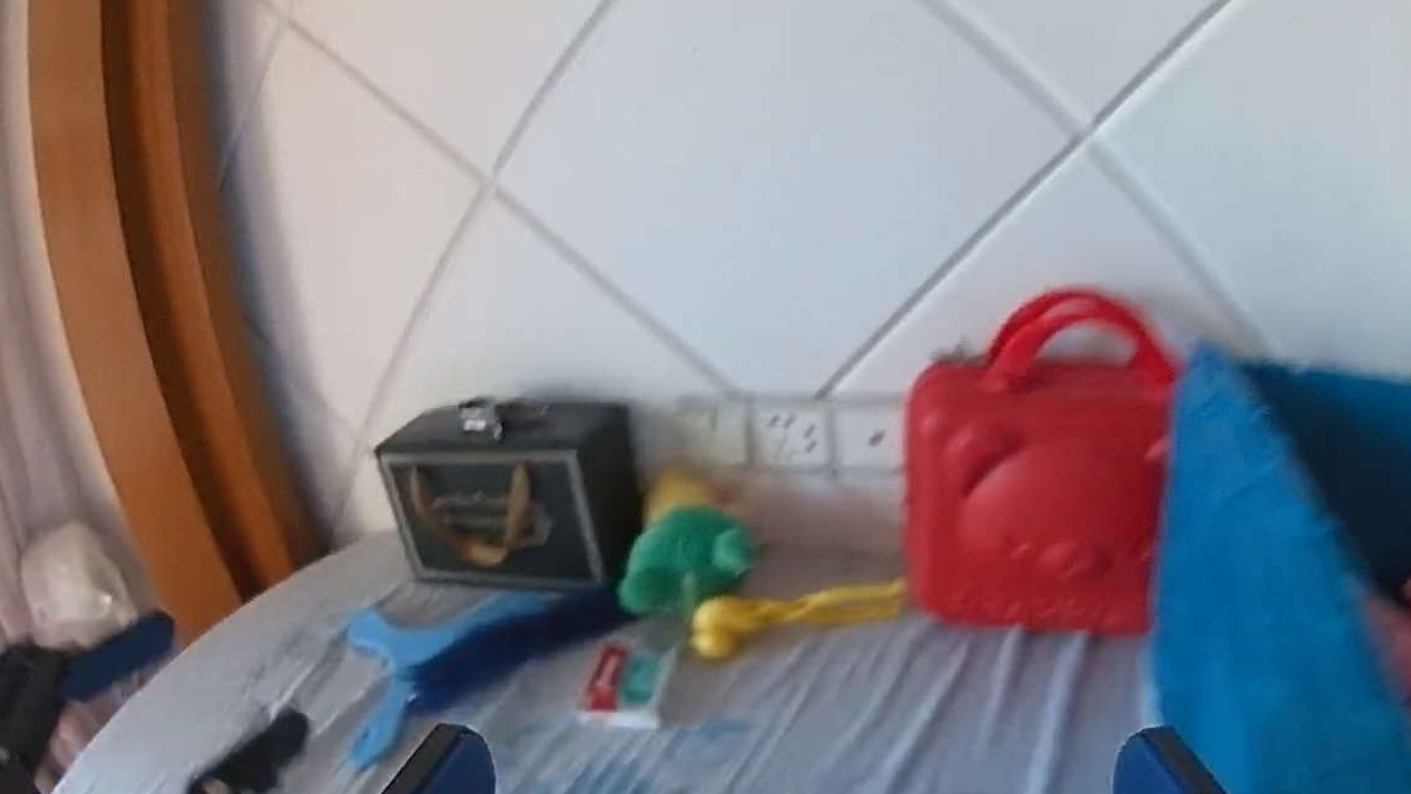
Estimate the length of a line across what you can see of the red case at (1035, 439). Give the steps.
True size ≈ 29.0 cm
Edges: (1017, 625), (1051, 293)
Apparent size = sqrt((1051 - 1017)^2 + (625 - 293)^2) = 334 px
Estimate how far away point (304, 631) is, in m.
0.747
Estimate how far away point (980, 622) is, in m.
0.671
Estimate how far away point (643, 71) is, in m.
0.622
